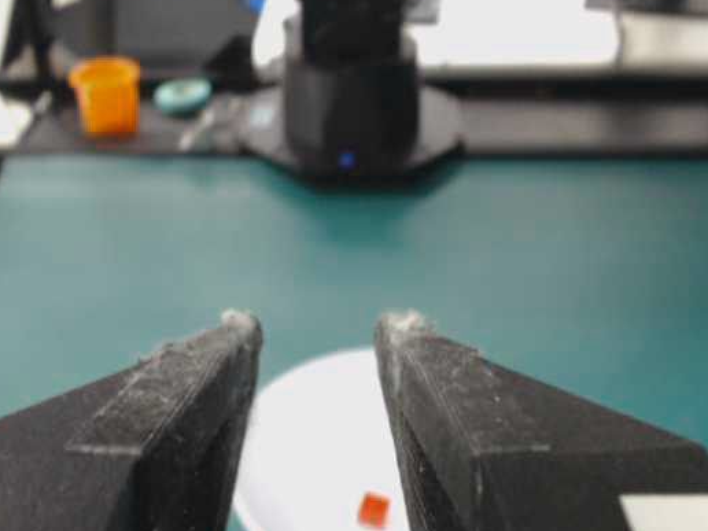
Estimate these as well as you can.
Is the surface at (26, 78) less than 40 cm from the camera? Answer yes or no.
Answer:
No
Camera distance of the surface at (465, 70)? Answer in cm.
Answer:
The camera is 93.4 cm from the surface at (465, 70).
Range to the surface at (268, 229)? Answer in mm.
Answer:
Somewhere near 710 mm.
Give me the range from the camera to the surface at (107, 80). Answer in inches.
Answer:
Approximately 31.2 in.
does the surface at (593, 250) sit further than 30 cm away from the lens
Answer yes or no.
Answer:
Yes
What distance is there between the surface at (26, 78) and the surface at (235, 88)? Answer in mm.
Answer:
Somewhere around 204 mm.
